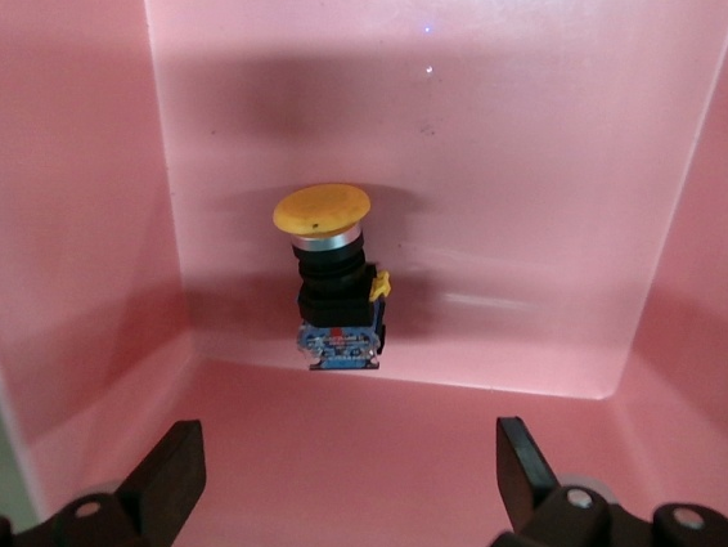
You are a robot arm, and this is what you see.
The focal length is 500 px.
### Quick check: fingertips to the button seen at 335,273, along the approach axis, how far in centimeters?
Looks like 4.2 centimeters.

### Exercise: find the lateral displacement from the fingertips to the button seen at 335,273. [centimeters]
About 0.8 centimeters to the left.

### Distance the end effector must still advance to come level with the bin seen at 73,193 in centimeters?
Estimated 1.6 centimeters.

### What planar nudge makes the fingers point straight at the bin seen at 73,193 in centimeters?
9.5 centimeters to the left and 7.7 centimeters up in the gripper's frame.

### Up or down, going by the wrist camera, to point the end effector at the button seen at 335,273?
Move up in the image.

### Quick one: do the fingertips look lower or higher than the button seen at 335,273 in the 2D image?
In the 2D image, the fingertips appear lower than the button seen at 335,273.

